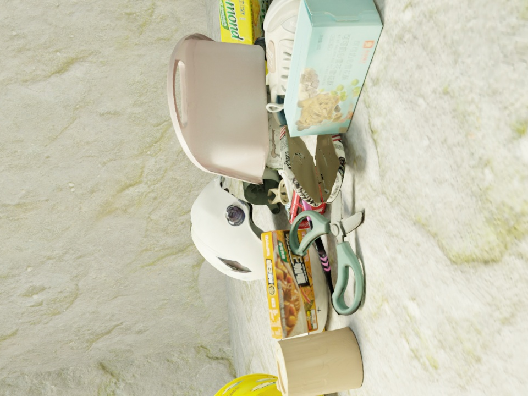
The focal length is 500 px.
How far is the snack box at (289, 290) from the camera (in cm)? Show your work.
Edges: (283, 230), (295, 335)
True size ≈ 15.6 cm
Apparent size = √((295 - 283)² + (335 - 230)²) = 106 px
Distance from the camera = focal length × true size / apparent size = 500 × 15.6 / 106 = 73.6 cm
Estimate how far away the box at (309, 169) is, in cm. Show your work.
Edges: (317, 136), (317, 206)
True size ≈ 9.0 cm
Apparent size = 206 - 136 = 70 px
Distance from the camera = focal length × true size / apparent size = 500 × 9.0 / 70 = 64.3 cm
